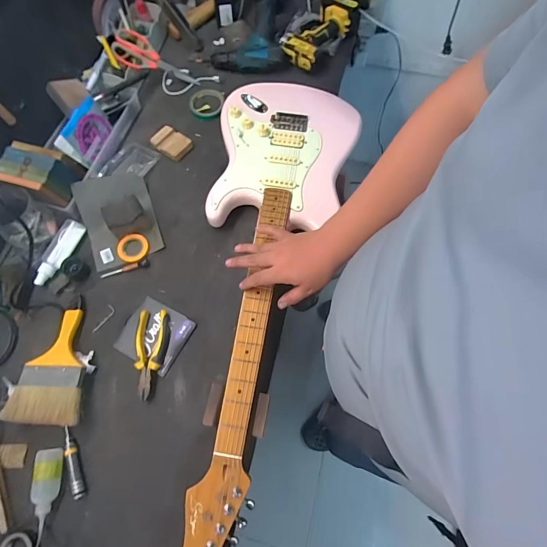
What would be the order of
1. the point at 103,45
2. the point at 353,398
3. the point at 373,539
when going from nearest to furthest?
the point at 353,398 → the point at 103,45 → the point at 373,539

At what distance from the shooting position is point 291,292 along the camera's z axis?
55.6cm

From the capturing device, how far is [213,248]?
69.9 centimetres

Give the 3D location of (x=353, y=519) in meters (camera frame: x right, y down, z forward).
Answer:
(0.278, 0.855, 1.187)

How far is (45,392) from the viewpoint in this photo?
21.79 inches

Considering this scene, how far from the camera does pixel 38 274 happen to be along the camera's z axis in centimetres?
65.5

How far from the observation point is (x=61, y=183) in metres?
0.676

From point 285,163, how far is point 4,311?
61.2cm

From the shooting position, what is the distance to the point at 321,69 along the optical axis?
89.4 centimetres

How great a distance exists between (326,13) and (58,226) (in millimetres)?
846

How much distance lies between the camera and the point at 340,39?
920mm

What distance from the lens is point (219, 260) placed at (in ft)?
2.253

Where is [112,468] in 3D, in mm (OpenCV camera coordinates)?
(-258, 312, 545)

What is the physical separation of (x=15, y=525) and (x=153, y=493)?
0.206m

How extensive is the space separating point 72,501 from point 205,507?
223mm

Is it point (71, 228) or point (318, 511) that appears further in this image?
point (318, 511)

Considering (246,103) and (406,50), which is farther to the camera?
(406,50)

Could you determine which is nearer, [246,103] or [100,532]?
[100,532]

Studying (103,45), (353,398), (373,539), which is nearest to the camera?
(353,398)

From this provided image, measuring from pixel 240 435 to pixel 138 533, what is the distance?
218mm

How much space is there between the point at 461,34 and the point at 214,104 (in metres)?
0.799

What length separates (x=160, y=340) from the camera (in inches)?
24.41

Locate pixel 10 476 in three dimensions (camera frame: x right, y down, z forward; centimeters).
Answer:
(-42.0, 32.4, 54.5)
